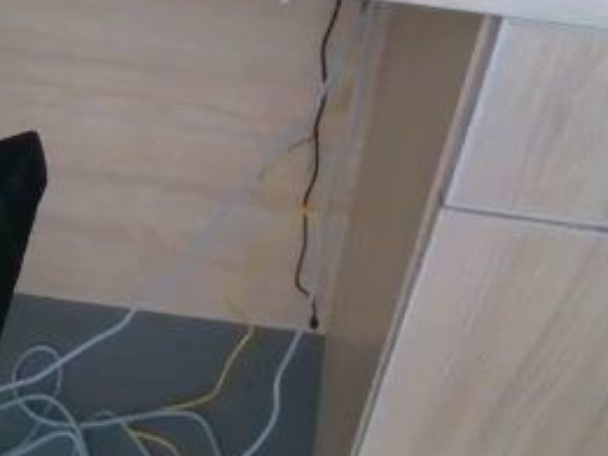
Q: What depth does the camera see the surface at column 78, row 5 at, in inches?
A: Approx. 37.1 in.
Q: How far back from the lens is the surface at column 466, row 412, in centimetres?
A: Approx. 63.3 cm.
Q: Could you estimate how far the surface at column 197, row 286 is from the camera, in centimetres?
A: Approx. 129.0 cm.
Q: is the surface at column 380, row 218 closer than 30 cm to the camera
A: No.
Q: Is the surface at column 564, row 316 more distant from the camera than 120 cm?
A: No.
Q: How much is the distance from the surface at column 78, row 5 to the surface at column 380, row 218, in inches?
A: Approx. 19.4 in.
